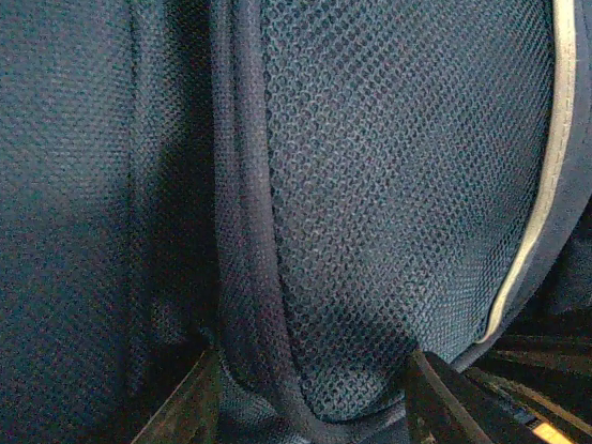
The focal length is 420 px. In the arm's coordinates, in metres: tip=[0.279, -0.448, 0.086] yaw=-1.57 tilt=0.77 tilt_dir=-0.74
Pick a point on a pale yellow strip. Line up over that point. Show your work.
Pale yellow strip: pixel (564, 16)
Spot straight below the gripper: (312, 377)
Offset right in the image ≈ 0.050 m
Offset up in the image ≈ 0.086 m
Image right, in the arm's axes = (cos(yaw), sin(yaw)) = (cos(-1.57), sin(-1.57)) = (0.001, -1.000)
Image up, in the arm's axes = (-sin(yaw), cos(yaw)) = (1.000, 0.001)
Move = offset right × image right + offset up × image up = 0.050 × (0.001, -1.000) + 0.086 × (1.000, 0.001) = (0.086, -0.050) m
New position = tip + move = (0.279, -0.448) + (0.086, -0.050) = (0.365, -0.498) m
Distance to move = √(0.086² + (-0.050)²) = 0.099 m
Lined up before the move (within 0.02 m)? 0.099 ≥ 0.02, so no
